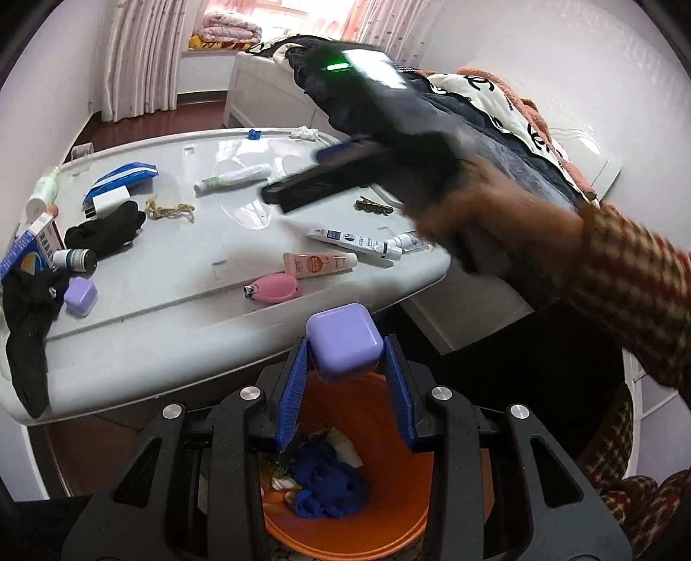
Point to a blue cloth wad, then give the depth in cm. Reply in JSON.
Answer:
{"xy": [328, 477], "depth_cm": 31.3}

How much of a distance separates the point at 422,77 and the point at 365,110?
2.414ft

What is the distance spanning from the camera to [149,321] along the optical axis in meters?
0.18

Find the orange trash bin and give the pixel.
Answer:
(372, 514)

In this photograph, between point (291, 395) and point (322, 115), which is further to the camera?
point (322, 115)

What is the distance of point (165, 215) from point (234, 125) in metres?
1.29

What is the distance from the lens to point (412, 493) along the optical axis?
10.29 inches

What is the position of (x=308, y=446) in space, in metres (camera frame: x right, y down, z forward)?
(-0.066, 0.276, 0.379)

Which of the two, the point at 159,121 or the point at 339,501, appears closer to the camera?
the point at 339,501

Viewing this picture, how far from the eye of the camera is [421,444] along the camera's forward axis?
64mm

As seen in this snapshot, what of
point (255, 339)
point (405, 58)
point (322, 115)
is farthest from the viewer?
point (405, 58)

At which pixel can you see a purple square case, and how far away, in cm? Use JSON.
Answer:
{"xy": [344, 343], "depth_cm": 11.2}

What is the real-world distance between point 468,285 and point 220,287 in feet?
1.38

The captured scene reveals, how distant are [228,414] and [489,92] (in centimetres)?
93.9

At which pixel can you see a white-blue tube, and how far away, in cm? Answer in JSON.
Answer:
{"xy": [352, 242], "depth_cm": 30.6}

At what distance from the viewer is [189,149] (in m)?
0.36

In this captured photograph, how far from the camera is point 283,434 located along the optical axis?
0.07 meters

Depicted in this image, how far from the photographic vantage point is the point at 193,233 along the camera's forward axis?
257mm

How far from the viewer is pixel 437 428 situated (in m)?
0.07

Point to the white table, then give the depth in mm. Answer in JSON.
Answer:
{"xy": [182, 302], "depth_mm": 204}

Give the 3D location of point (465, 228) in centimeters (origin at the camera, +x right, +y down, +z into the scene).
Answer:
(8.2, -3.7, 17.1)

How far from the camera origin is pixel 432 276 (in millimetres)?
339
